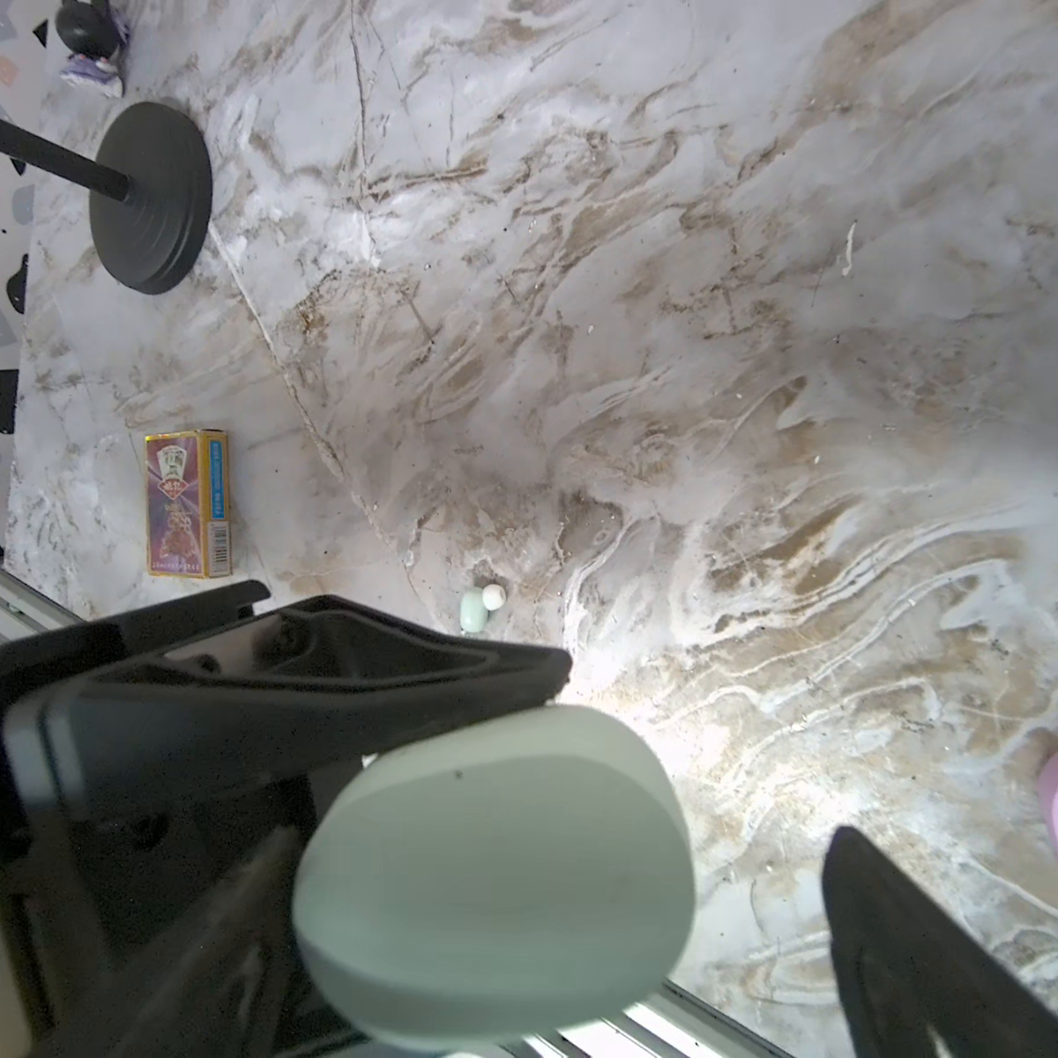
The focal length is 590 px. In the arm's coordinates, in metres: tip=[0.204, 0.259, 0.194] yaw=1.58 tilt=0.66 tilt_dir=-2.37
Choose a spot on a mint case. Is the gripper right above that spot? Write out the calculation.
Mint case: pixel (500, 880)
Where the gripper would land: (556, 862)
Offset right in the image ≈ -0.002 m
Offset up in the image ≈ 0.004 m
Image right, in the arm's axes = (cos(yaw), sin(yaw)) = (cos(1.58), sin(1.58)) = (-0.009, 1.000)
Image up, in the arm's axes = (-sin(yaw), cos(yaw)) = (-1.000, -0.009)
Move = offset right × image right + offset up × image up = -0.002 × (-0.009, 1.000) + 0.004 × (-1.000, -0.009) = (-0.004, -0.002) m
Goal = tip + move = (0.204, 0.259) + (-0.004, -0.002) = (0.200, 0.257) m
Length of the move = √((-0.004)² + (-0.002)²) = 0.004 m
Lined up (within 0.02 m)? 0.004 < 0.02, so yes
